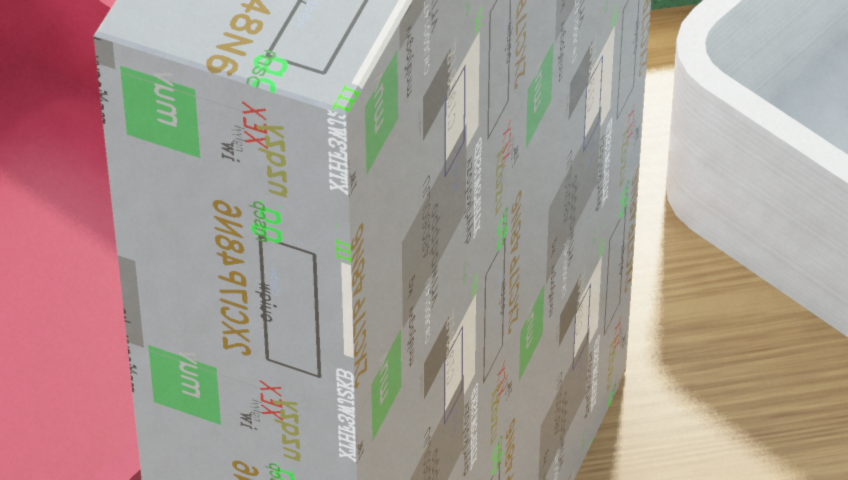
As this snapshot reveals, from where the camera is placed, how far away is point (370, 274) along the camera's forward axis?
29.37 inches

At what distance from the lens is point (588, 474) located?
1021mm

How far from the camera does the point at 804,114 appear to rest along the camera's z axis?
110.0 centimetres

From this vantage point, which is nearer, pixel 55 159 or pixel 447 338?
pixel 447 338

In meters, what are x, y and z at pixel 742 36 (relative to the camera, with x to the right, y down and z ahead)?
(0.092, -0.059, 1.062)

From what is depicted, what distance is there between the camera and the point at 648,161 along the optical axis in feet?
3.583

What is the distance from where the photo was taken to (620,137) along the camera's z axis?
93.7 cm

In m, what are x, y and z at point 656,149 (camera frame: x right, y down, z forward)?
(0.070, -0.027, 1.095)

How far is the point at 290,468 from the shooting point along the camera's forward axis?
0.795 meters

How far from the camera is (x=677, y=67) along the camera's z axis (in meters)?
1.038

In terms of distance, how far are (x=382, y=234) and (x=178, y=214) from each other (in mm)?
42

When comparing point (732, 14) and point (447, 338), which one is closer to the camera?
point (447, 338)

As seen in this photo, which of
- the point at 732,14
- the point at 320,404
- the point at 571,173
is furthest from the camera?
the point at 732,14

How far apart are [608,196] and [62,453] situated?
18.1 cm

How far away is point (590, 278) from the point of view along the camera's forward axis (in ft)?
3.135

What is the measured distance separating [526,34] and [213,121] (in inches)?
4.63

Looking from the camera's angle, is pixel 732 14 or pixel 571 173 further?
pixel 732 14

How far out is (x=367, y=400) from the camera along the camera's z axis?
0.775 metres

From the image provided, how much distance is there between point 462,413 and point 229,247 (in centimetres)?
13.6

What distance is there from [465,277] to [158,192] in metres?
0.109

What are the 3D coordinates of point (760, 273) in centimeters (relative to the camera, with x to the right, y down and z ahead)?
(9.8, 1.0, 106.3)

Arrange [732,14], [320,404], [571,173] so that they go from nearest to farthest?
[320,404] → [571,173] → [732,14]

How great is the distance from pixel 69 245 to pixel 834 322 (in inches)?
8.78
